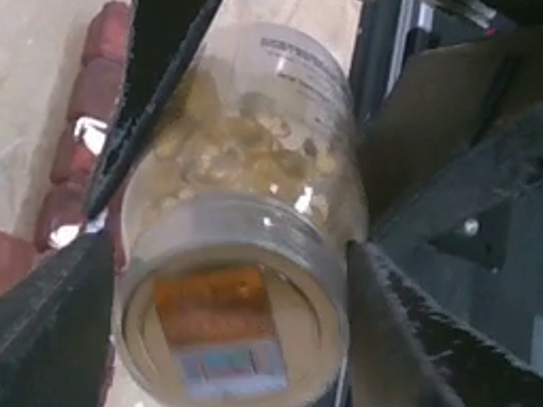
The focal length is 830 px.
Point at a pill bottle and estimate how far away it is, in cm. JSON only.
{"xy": [245, 201], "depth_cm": 14.4}
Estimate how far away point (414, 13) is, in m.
0.513
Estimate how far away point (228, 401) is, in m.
0.146
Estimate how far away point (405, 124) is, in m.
0.195
